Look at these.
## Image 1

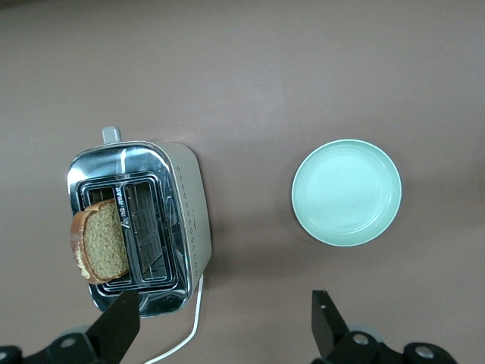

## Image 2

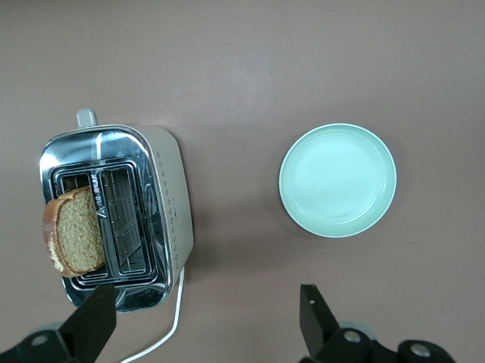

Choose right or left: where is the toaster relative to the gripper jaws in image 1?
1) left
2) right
1) left
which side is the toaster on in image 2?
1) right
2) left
2) left
